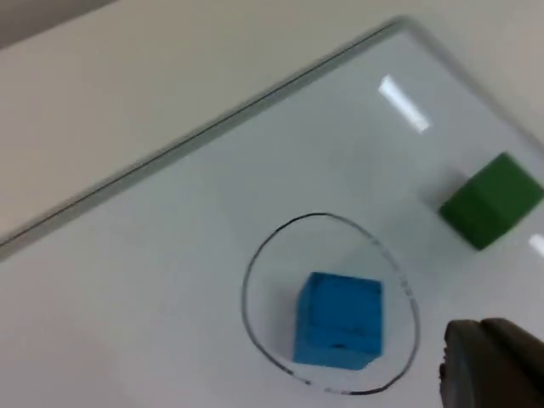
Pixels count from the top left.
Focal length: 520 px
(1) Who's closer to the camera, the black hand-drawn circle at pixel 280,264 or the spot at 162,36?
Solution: That would be the black hand-drawn circle at pixel 280,264.
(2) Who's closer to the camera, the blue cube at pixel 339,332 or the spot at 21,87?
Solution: That would be the blue cube at pixel 339,332.
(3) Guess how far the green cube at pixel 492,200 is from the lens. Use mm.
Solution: Around 397 mm.
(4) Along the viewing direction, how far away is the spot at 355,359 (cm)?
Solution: About 34.0 cm.
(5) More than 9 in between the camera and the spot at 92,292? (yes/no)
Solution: yes
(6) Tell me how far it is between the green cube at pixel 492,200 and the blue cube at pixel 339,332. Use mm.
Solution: About 165 mm.
